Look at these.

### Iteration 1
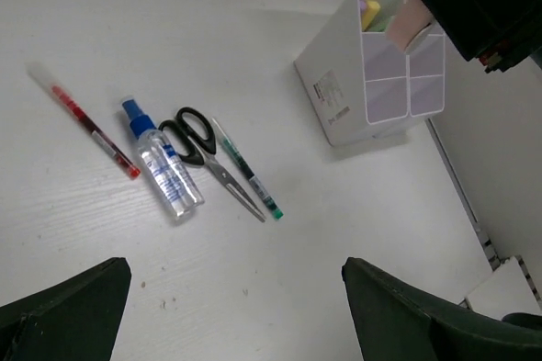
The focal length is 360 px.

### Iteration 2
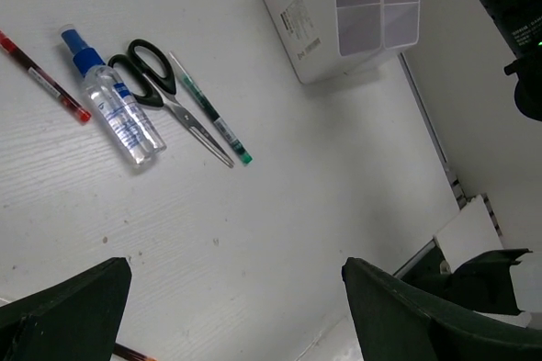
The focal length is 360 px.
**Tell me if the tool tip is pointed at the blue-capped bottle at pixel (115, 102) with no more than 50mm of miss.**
no

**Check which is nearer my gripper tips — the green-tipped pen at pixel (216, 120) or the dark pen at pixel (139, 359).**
the dark pen

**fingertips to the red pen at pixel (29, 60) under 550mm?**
yes

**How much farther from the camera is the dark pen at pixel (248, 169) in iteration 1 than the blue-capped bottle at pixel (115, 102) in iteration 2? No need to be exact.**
109mm

